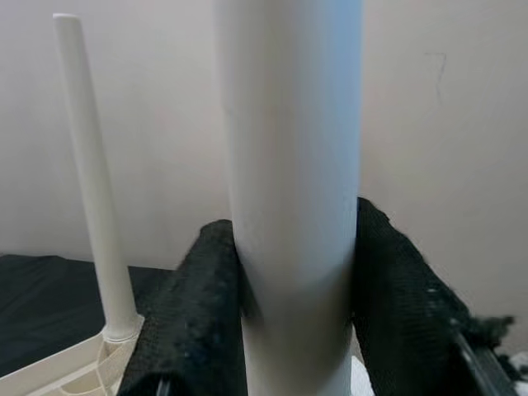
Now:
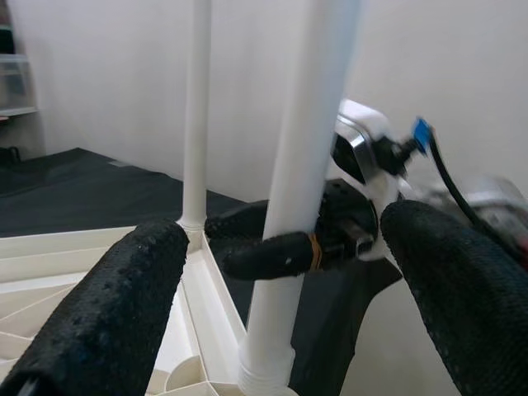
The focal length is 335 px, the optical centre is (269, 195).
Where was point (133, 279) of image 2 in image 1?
on the gripper
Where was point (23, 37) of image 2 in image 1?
out of view
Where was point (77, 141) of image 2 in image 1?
out of view
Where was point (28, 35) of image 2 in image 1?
out of view
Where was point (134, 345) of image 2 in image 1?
on the gripper
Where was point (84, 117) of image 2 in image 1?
out of view
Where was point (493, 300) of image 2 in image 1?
on the gripper
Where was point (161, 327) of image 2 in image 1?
on the gripper
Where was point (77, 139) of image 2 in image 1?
out of view
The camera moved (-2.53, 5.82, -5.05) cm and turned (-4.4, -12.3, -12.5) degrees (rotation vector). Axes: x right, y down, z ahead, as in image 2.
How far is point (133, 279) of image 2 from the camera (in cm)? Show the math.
In image 1: it moves with the camera, so can't triangulate
Estimated depth ≈ 6.8 cm
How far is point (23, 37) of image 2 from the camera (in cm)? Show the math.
In image 1: out of view, so can't triangulate
Estimated depth ≈ 84.9 cm
